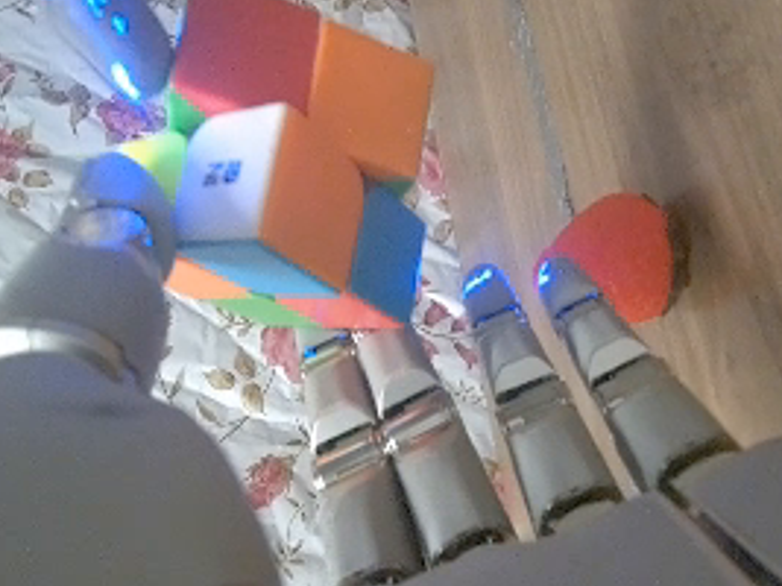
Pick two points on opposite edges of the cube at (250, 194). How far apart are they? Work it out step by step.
True size ≈ 3.2 cm
Edge pixels: (183, 181), (361, 217)
Size in pixels = √((361 - 183)² + (217 - 181)²) = 182 px
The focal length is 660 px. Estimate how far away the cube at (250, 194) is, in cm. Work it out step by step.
Depth = focal length · true size / size in pixels = 660 · 3.2 / 182 = 11.6 cm
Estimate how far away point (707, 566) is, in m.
0.07
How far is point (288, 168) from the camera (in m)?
0.12
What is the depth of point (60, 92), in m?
0.58
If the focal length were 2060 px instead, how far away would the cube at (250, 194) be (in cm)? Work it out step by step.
Depth = focal length · true size / size in pixels = 2060 · 3.2 / 182 = 36.2 cm
